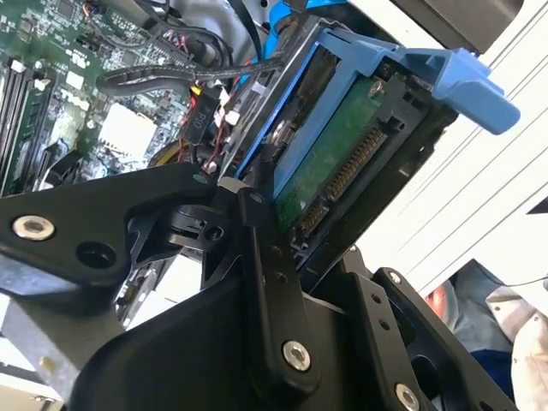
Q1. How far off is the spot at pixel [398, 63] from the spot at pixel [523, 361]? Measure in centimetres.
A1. approx. 84.3 cm

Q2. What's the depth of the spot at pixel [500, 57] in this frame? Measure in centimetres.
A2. approx. 31.3 cm

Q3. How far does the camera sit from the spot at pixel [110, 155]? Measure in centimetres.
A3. approx. 34.9 cm

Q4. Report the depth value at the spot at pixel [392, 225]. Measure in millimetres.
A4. approx. 416 mm

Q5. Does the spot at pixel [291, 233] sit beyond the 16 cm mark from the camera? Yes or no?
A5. no

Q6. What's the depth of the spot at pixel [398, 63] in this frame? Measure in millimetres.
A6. approx. 104 mm

